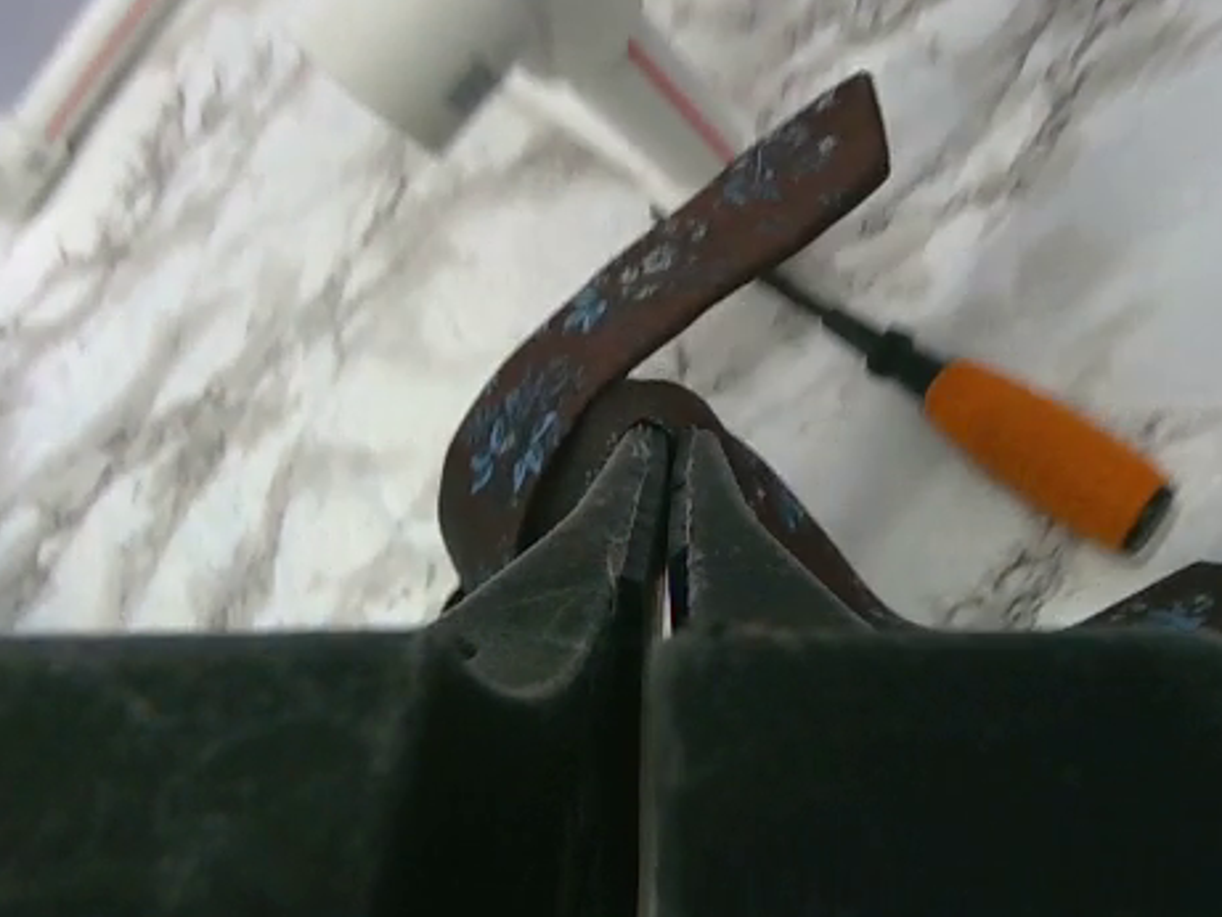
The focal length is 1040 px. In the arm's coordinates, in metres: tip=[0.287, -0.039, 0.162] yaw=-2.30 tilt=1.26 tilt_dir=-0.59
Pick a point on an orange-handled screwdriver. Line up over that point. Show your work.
Orange-handled screwdriver: at (1045, 451)
Where the gripper would land: (944, 575)
Gap right in the picture: about 0.033 m
Gap up in the picture: about 0.026 m
Picture right, in the arm's axes = (cos(yaw), sin(yaw)) = (cos(-2.30), sin(-2.30)) = (-0.666, -0.746)
Picture up, in the arm's axes = (-sin(yaw), cos(yaw)) = (0.746, -0.666)
Move = gap right * picture right + gap up * picture up = 0.033 * (-0.666, -0.746) + 0.026 * (0.746, -0.666) = (-0.003, -0.042) m
New position = tip + move = (0.287, -0.039) + (-0.003, -0.042) = (0.284, -0.081) m
Length of the move = sqrt((-0.003)^2 + (-0.042)^2) = 0.042 m
Lined up to begin with (within 0.02 m)? 0.042 >= 0.02, so no
